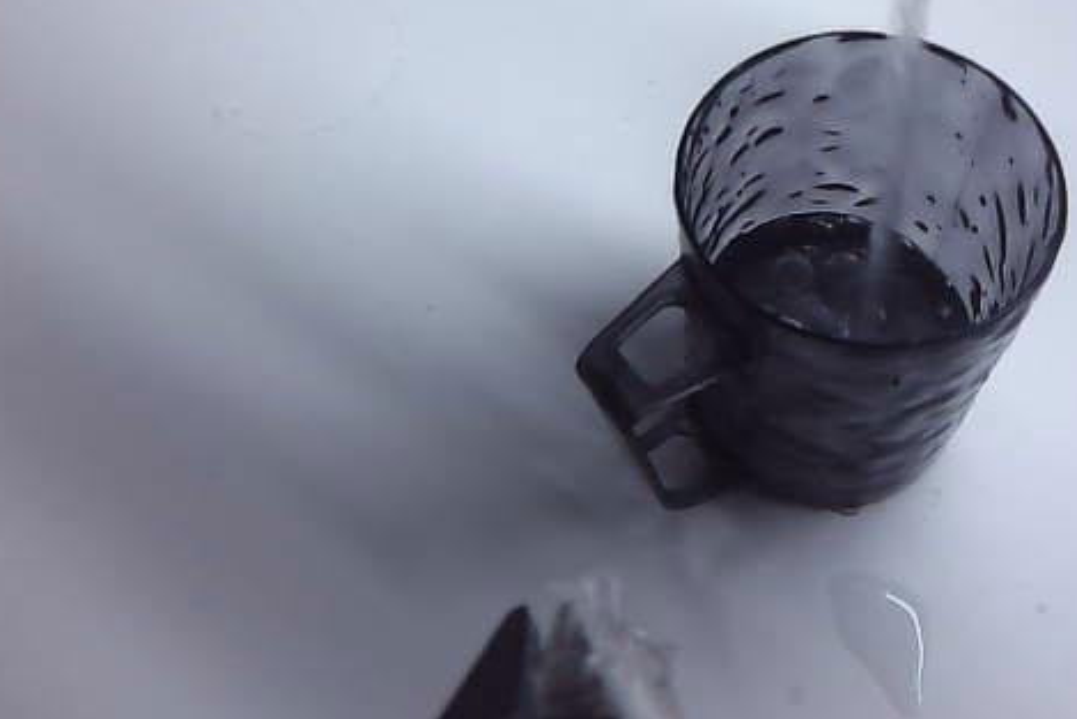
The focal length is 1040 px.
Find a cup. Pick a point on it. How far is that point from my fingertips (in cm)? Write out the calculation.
Where the fingertips would meet: at (544, 612), depth: about 9.6 cm
Cup: at (871, 196), depth: about 26.7 cm
Ahead = object depth - fingertip depth = 26.7 - 9.6 = 17.1 cm
Right of the fingertips: about 6.8 cm
Down from the fingertips: about -4.0 cm
Total distance = sqrt(ahead^2 + right^2 + down^2) = sqrt(17.1^2 + 6.8^2 + (-4.0)^2) = 18.8 cm
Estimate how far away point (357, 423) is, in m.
0.286
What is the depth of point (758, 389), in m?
0.219
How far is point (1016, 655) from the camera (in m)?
0.248
